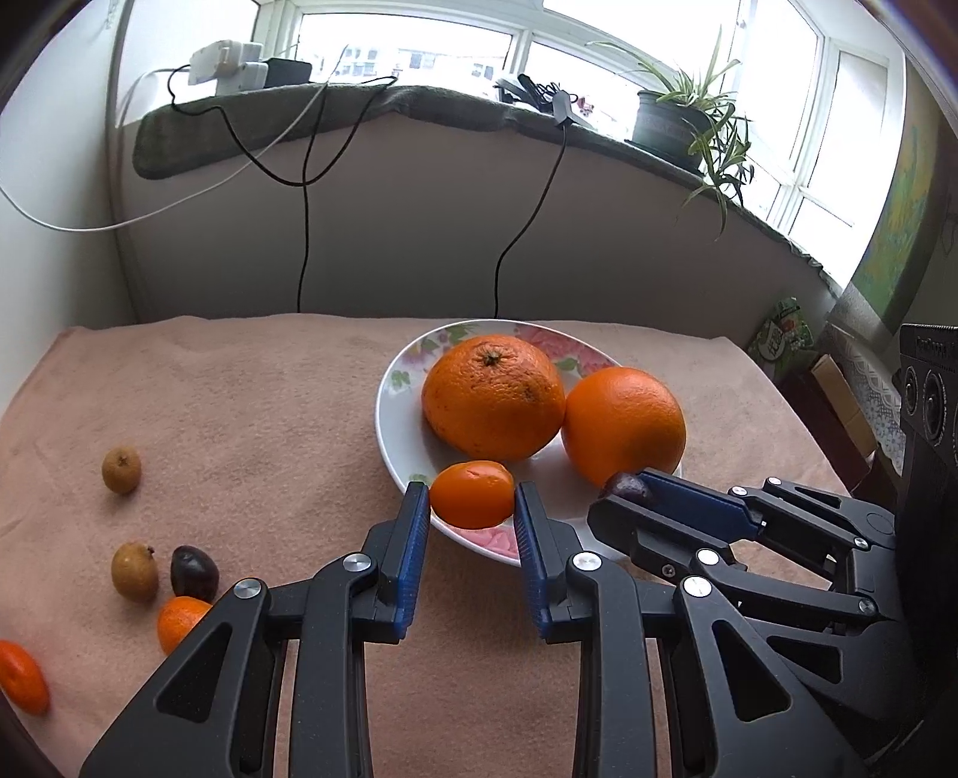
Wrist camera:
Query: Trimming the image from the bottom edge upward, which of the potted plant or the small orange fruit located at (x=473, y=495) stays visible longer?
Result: the potted plant
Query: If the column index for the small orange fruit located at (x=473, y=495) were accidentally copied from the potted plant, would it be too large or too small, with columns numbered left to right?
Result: too large
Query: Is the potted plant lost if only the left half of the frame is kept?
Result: yes
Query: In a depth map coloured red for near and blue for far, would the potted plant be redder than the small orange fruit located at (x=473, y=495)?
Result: no
